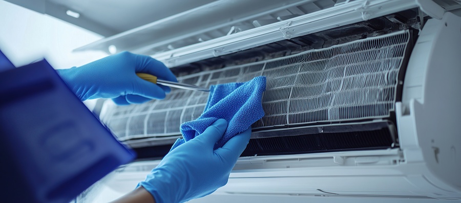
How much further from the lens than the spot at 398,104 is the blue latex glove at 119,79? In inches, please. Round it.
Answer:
9 inches
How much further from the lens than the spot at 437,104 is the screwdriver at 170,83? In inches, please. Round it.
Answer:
9 inches
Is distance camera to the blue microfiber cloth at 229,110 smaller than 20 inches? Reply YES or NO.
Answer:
NO
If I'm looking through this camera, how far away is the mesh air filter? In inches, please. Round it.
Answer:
36 inches
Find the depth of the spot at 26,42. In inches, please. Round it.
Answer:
42 inches
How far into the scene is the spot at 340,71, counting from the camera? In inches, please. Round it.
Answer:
34 inches
